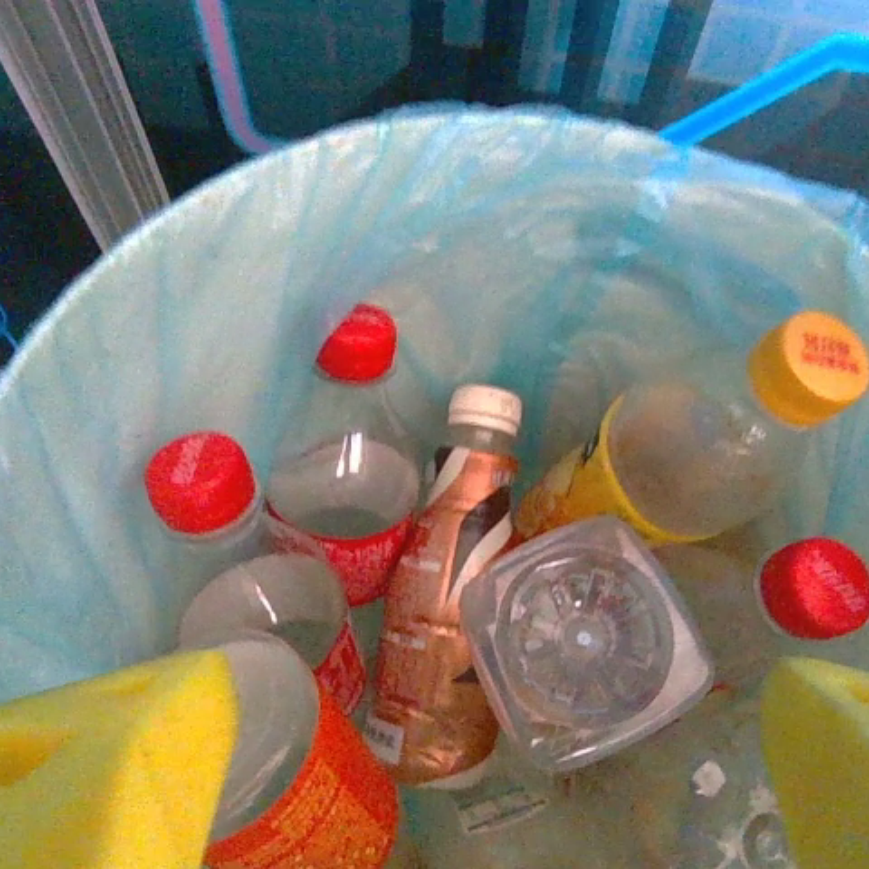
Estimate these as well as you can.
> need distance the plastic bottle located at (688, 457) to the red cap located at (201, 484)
15.7cm.
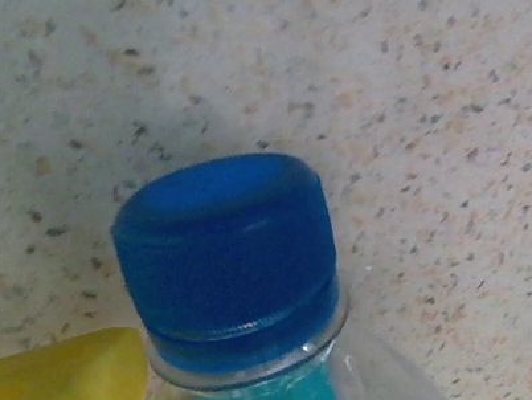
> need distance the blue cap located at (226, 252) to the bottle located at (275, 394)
3.0cm.
